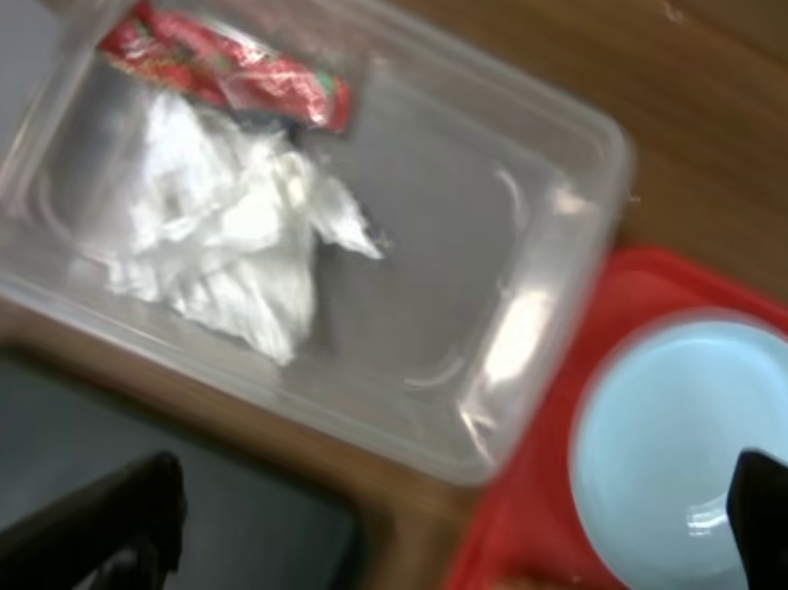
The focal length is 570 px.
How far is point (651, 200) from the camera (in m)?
0.376
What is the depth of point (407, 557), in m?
0.355
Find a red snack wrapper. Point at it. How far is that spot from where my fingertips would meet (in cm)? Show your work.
Where the fingertips would meet: pixel (455, 479), depth ≈ 9.5 cm
Red snack wrapper: pixel (160, 44), depth ≈ 32.0 cm
Ahead = object depth - fingertip depth = 32.0 - 9.5 = 22.5 cm
Right of the fingertips ≈ -17.2 cm
Down from the fingertips ≈ -16.9 cm
Straight-line distance = √(ahead² + right² + down²) = √(22.5² + (-17.2)² + (-16.9)²) = 33.0 cm
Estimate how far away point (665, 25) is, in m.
0.378
